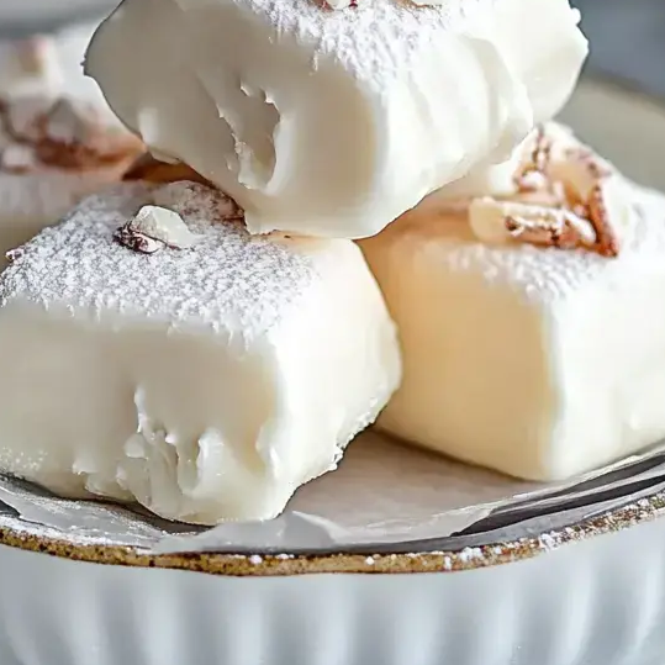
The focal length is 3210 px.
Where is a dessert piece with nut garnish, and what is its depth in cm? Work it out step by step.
Position in the image: (337, 47)
Opposite edges: (86, 69), (576, 27)
Apparent size = √((576 - 86)² + (69 - 27)²) = 492 px
Real size ≈ 4.5 cm
Depth = focal length · real size / apparent size = 3210 · 4.5 / 492 = 29.4 cm
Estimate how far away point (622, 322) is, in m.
0.305
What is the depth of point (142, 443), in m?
0.291
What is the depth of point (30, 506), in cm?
29.0
